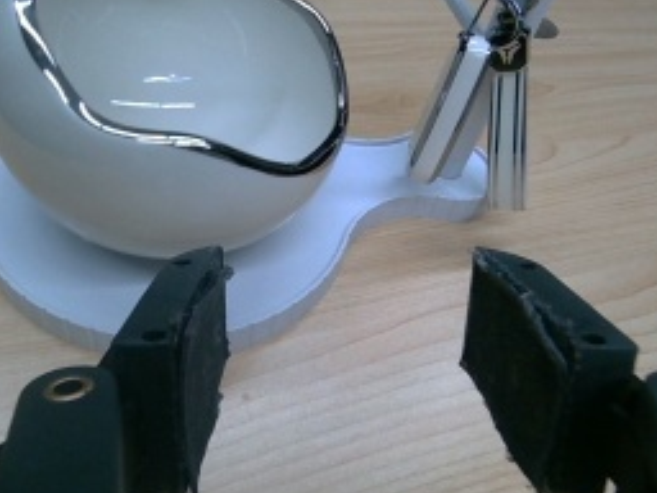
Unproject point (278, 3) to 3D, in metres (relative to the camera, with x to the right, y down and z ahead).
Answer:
(-0.022, -0.104, 0.240)

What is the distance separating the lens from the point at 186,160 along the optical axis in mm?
165

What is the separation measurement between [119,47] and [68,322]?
0.117 meters

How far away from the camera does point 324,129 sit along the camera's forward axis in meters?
0.232

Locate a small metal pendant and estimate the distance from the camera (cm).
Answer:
(506,106), 25.2 cm

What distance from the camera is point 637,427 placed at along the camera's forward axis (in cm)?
6.9

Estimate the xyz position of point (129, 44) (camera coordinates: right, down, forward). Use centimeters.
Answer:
(-8.5, -8.6, 23.5)

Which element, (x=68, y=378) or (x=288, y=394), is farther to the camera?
(x=288, y=394)

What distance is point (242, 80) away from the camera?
0.848ft

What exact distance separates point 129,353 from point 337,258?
0.180 metres

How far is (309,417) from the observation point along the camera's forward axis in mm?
210

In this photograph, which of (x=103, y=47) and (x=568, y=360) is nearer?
(x=568, y=360)

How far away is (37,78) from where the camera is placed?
15.3 centimetres

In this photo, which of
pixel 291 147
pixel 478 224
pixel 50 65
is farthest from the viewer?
pixel 478 224

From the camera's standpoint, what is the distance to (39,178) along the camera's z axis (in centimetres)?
17.2

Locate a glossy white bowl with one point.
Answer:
(139, 119)

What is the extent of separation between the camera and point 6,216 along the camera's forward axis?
227mm

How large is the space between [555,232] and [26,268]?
10.34 inches

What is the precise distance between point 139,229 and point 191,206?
21 mm
